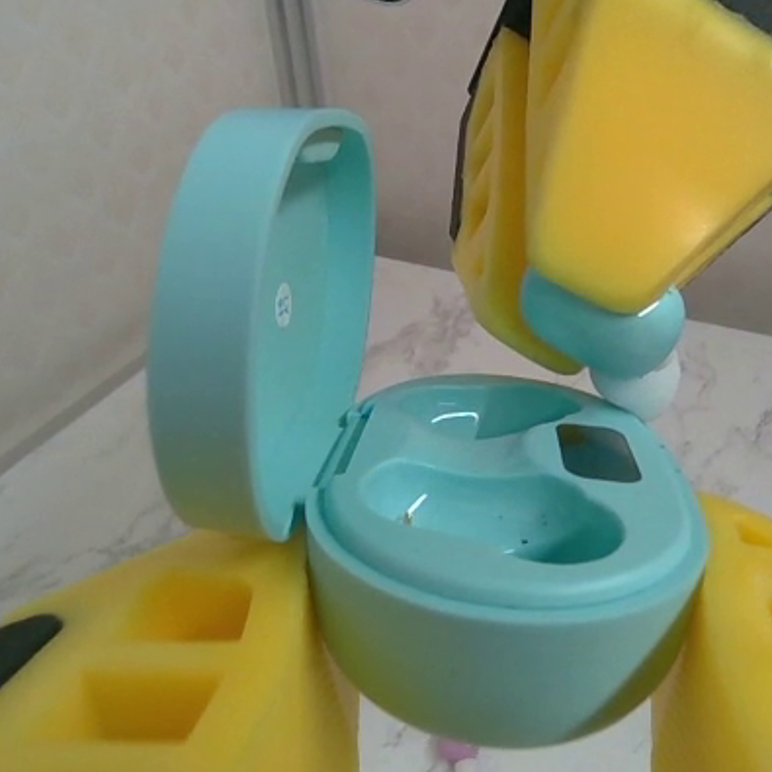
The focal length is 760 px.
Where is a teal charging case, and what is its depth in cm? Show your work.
Pixel: (444, 597)
Opposite edges: (172, 213), (633, 705)
Size in pixels = sqrt((633 - 172)**2 + (705 - 213)**2) = 674 px
True size ~ 5.5 cm
Depth = focal length * true size / size in pixels = 760 * 5.5 / 674 = 6.2 cm
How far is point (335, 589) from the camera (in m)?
0.063
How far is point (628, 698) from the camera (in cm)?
6.4
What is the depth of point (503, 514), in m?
0.077
